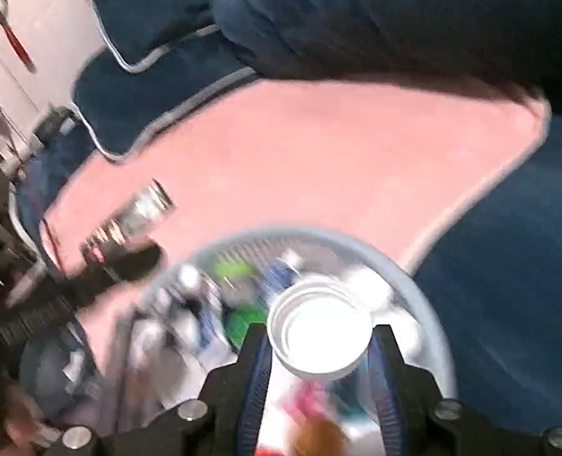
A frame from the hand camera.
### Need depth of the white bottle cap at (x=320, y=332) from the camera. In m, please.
0.118 m

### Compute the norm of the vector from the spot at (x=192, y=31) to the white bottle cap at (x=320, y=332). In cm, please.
73.2 cm

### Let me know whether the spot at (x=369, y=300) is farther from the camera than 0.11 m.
Yes

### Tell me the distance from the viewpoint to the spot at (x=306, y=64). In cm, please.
58.0 cm

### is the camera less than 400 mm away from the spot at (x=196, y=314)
Yes

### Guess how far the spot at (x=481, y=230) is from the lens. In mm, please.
309 mm

